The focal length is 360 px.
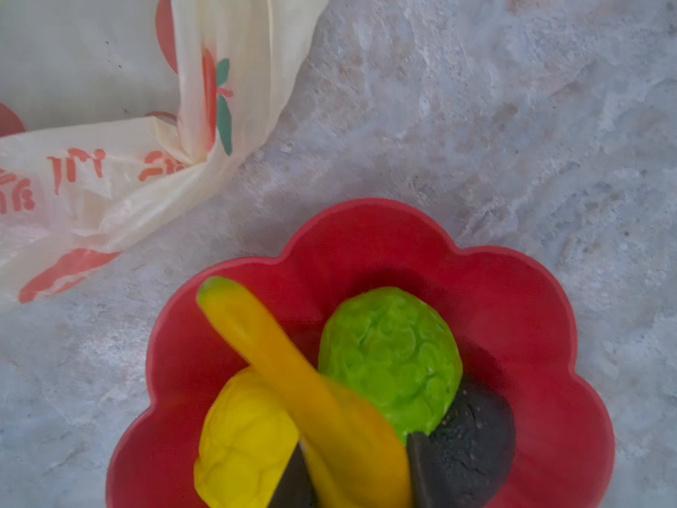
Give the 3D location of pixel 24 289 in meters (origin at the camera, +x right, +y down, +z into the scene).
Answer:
(-0.135, 0.014, 0.170)

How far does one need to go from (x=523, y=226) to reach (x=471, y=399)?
10.7 centimetres

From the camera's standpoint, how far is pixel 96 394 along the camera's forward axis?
0.764 feet

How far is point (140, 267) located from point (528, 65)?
0.854 ft

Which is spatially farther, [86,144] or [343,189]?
[343,189]

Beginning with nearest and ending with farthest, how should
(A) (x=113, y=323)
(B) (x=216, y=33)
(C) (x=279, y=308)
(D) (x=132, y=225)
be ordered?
(B) (x=216, y=33), (D) (x=132, y=225), (C) (x=279, y=308), (A) (x=113, y=323)

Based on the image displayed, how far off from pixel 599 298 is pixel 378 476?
229 millimetres

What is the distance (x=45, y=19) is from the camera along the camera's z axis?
0.211 meters

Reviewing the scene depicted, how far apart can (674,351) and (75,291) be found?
0.388 metres

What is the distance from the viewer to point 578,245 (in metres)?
0.226

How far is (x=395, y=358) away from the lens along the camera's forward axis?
16.6cm

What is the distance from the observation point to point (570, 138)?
21.8 centimetres

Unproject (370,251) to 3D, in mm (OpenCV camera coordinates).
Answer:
(18, -1, 195)

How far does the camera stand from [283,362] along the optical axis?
0.244ft

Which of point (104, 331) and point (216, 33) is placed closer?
point (216, 33)

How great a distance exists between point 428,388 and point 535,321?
0.073 metres

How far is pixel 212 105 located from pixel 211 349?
11.4cm

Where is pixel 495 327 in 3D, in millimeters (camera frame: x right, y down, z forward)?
(93, 40, 208)

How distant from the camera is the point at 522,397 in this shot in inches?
8.32

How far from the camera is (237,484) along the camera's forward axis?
0.554ft

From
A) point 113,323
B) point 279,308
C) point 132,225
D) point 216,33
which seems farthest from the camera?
point 113,323

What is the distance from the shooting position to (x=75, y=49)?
213 millimetres

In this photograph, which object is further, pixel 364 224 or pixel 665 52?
pixel 665 52
